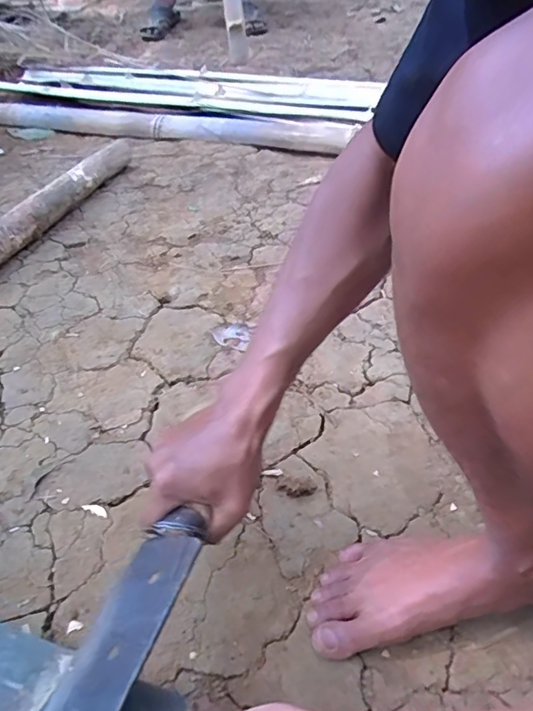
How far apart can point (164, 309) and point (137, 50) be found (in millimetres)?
1532

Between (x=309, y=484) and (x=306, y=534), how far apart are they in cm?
5.3

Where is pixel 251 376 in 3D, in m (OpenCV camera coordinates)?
(-0.012, 0.017, 0.389)

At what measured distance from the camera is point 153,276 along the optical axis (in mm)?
869

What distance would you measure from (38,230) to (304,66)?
1157 millimetres

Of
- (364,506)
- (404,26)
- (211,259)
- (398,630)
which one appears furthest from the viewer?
(404,26)

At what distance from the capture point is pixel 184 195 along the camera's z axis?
1.075m

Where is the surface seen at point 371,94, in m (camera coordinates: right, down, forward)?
(0.290, -0.729, 1.465)

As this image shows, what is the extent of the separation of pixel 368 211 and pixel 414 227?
0.185m

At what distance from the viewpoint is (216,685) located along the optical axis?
402 millimetres

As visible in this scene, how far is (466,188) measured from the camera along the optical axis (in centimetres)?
17.4

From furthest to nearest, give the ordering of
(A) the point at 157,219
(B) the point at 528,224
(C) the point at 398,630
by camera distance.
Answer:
1. (A) the point at 157,219
2. (C) the point at 398,630
3. (B) the point at 528,224

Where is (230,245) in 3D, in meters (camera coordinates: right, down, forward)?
(-0.067, -0.200, 0.922)

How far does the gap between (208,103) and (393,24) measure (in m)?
1.037

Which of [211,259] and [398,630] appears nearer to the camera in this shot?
[398,630]

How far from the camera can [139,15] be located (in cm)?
211.2

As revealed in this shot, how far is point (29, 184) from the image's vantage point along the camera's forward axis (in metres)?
1.121

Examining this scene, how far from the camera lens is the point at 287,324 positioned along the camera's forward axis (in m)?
0.386

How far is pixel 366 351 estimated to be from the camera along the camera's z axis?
704mm

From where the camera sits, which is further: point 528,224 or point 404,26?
point 404,26

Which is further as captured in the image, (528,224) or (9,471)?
(9,471)

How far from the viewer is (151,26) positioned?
79.58 inches

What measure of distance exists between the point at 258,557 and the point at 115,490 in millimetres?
175
